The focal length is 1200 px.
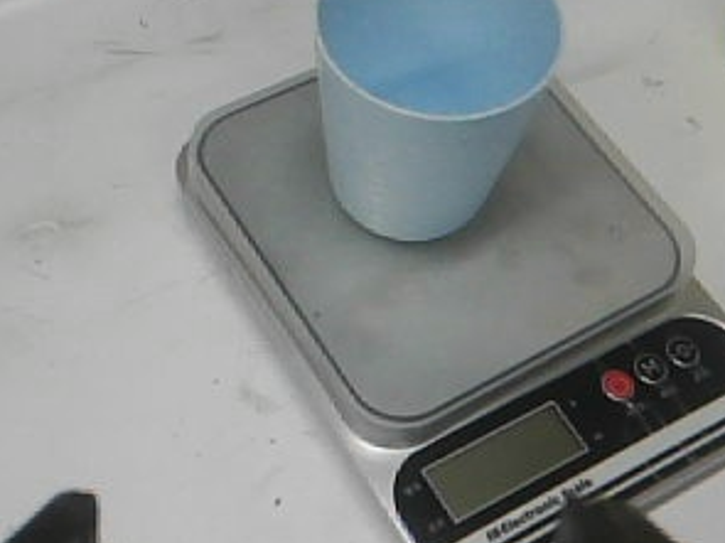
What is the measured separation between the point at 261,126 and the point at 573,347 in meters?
0.138

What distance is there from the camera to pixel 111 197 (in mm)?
465

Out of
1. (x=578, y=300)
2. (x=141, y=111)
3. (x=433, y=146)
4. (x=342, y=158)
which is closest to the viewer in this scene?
(x=433, y=146)

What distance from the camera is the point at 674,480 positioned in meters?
0.397

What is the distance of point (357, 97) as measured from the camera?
0.345 m

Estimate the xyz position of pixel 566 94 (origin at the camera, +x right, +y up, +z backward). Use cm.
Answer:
(7.8, 6.7, -46.1)

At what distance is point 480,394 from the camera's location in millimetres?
391

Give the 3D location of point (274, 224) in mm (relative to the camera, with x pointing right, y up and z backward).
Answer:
(-31, 16, -418)

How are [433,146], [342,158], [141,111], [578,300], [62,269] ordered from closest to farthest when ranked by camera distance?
[433,146] < [342,158] < [578,300] < [62,269] < [141,111]

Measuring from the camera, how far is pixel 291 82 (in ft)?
1.477

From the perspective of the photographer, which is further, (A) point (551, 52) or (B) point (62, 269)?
(B) point (62, 269)

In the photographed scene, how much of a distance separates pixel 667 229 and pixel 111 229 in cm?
20.5

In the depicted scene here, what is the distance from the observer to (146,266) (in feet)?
1.474

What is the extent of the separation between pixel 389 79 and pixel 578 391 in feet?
0.406

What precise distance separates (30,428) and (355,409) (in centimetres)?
11.4

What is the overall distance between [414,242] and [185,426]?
10.2cm

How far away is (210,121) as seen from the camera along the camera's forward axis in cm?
43.9

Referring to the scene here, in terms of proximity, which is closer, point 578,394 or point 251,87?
point 578,394

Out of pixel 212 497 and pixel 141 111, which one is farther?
pixel 141 111

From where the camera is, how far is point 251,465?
40.9 cm

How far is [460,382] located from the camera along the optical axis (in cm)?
39.2

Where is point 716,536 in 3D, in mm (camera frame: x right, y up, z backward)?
(120, -90, -409)

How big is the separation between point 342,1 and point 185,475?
0.540ft
